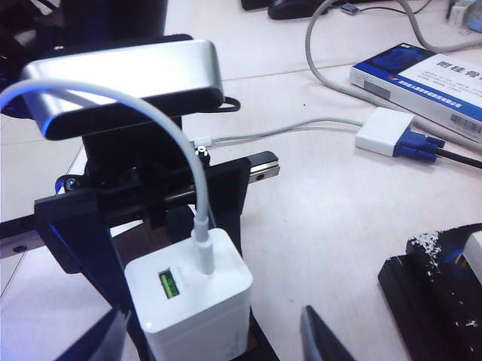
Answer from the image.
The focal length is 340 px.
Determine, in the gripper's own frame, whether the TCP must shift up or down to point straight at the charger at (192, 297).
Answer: down
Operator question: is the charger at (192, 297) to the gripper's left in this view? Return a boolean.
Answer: true
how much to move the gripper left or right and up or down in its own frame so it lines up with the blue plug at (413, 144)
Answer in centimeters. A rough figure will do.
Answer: right by 17 centimeters, down by 6 centimeters
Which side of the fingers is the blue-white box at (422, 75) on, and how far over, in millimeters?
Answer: right by 207 millimeters
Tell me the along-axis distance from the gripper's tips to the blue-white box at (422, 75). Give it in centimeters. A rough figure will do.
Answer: 35 centimeters
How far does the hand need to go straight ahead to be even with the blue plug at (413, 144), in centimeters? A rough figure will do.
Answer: 24 centimeters
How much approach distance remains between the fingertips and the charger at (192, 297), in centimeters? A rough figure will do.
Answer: 3 centimeters
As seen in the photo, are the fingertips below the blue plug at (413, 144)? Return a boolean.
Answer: true
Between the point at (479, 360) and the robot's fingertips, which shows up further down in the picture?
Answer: the point at (479, 360)
